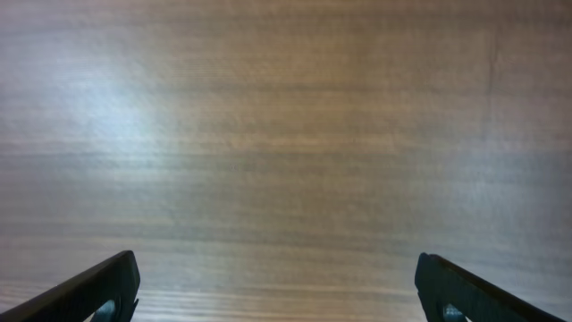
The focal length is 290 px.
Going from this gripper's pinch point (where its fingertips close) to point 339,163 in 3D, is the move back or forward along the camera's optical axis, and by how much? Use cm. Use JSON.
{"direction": "forward", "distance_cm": 15.3}

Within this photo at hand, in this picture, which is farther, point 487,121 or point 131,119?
point 131,119

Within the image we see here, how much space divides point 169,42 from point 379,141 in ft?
0.666

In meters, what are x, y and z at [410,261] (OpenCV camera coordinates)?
(0.109, 0.087, 0.246)

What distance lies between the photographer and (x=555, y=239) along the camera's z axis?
237 millimetres

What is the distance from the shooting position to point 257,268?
0.256 meters

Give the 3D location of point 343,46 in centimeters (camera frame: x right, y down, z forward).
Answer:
(5.1, -9.6, 24.5)

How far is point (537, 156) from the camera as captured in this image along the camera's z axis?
23.6 centimetres

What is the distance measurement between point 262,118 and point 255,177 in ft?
0.169

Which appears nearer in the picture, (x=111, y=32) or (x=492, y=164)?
(x=492, y=164)

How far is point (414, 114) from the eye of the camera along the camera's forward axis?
0.242m

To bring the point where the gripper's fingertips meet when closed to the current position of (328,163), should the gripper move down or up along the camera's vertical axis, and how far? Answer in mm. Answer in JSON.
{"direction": "up", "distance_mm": 32}

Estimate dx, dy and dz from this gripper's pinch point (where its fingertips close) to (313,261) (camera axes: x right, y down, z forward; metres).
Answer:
(0.026, 0.054, 0.158)

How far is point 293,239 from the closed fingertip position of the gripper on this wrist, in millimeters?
162

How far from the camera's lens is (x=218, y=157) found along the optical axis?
25.6 cm

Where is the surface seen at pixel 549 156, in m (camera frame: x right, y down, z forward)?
(0.218, -0.003, 0.235)

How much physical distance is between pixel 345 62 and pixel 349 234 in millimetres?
147

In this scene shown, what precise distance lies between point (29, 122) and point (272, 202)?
238 millimetres

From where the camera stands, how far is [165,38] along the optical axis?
256 mm

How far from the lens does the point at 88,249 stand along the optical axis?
26.7 centimetres

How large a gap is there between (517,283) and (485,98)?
0.512 ft

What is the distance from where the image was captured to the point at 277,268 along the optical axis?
0.255 m

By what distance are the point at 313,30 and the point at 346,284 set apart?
220 millimetres

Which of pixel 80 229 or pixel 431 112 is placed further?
pixel 80 229

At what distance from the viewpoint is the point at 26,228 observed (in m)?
0.271
